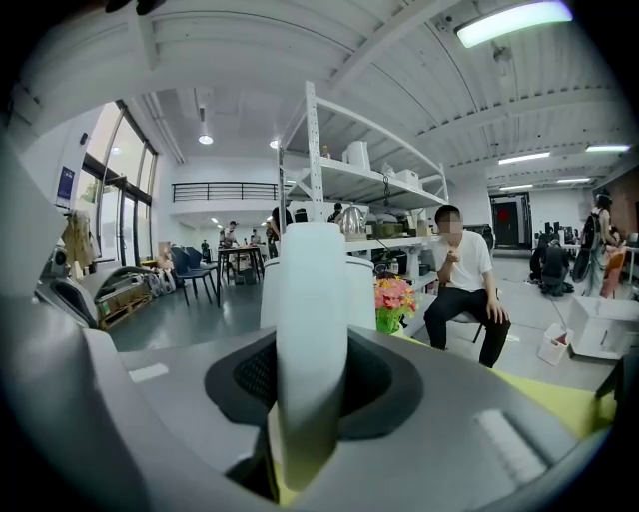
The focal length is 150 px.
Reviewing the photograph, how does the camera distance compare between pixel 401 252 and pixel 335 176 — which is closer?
pixel 335 176

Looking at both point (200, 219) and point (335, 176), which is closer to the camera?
point (335, 176)

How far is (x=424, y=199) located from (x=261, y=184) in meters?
6.295

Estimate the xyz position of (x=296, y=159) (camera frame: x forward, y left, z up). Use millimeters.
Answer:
(6242, 948, 4137)

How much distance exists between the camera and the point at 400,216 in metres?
1.516

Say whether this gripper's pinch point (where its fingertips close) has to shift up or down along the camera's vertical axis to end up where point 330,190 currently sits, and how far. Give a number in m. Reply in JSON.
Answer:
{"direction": "up", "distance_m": 0.532}

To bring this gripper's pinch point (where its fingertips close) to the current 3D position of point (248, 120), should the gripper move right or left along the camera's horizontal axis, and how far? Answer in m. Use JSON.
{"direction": "left", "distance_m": 2.232}

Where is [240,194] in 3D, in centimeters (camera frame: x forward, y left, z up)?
(581.1, 325.4, 238.1)

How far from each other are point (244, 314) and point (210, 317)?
1.346 ft

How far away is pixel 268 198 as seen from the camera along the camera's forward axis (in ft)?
20.415

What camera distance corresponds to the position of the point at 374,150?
1220 millimetres

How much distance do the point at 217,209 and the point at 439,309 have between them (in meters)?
7.117

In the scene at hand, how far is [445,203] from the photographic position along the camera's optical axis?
4.856 feet

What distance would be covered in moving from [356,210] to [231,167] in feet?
22.680

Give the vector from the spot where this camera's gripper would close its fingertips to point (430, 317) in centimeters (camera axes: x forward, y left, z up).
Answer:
(80.5, -84.8, -44.0)

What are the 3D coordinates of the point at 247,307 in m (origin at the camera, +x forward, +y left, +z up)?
(1.758, 0.886, -0.721)

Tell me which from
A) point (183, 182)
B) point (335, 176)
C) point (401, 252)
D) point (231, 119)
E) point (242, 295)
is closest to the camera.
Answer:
point (335, 176)

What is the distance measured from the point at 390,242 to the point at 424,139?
284.6 centimetres

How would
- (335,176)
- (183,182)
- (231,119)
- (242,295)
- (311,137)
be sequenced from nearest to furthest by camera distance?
(311,137), (335,176), (242,295), (231,119), (183,182)

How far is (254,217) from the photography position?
6076 mm

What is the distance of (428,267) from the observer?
1459 mm

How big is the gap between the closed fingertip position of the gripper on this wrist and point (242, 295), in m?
2.480

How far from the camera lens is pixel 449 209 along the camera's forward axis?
100.8 cm

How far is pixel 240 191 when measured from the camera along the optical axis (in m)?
5.804

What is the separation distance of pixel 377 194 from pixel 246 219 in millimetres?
5921

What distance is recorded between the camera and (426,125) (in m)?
1.772

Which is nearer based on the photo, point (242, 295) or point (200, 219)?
point (242, 295)
